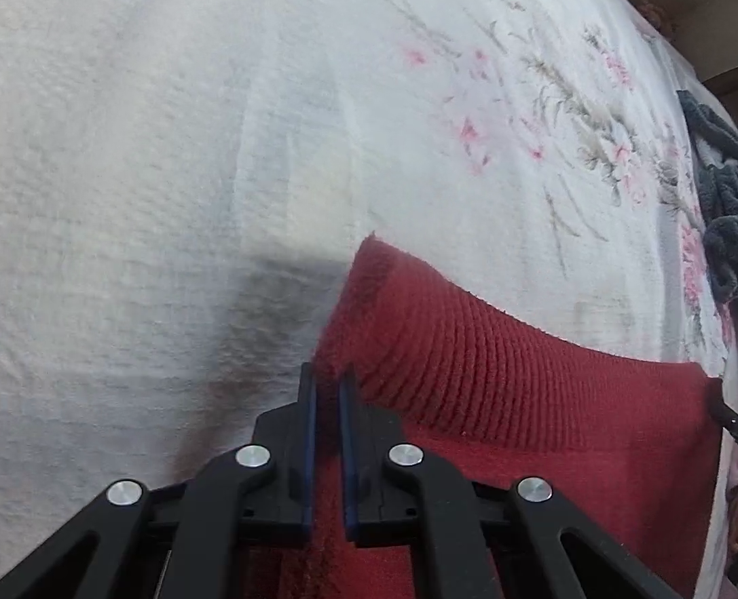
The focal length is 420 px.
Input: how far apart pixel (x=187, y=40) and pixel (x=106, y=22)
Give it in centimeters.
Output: Around 4.1 cm.
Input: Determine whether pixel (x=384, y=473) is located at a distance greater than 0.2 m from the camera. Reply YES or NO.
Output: NO.
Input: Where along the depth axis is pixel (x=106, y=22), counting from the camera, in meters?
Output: Around 0.128 m.
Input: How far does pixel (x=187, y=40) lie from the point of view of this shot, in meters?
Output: Around 0.152 m.
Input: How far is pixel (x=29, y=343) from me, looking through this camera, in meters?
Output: Around 0.098 m.
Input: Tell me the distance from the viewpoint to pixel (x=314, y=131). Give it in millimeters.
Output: Around 185 mm.
